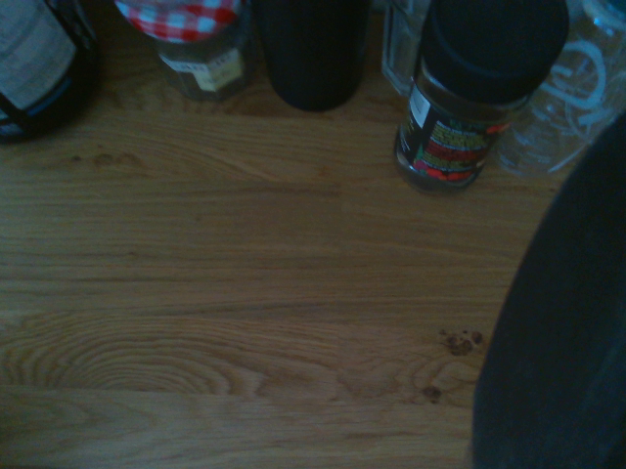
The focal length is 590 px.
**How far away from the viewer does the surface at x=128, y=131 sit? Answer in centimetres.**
Around 43.1 centimetres.

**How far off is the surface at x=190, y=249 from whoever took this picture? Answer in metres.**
Around 0.409 metres.

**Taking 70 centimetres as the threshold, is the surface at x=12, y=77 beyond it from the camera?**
No.

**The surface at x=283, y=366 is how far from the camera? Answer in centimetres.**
Around 39.0 centimetres.

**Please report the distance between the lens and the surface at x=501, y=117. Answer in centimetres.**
Around 31.3 centimetres.

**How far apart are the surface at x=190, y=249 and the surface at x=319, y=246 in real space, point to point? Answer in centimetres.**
Around 8.9 centimetres.

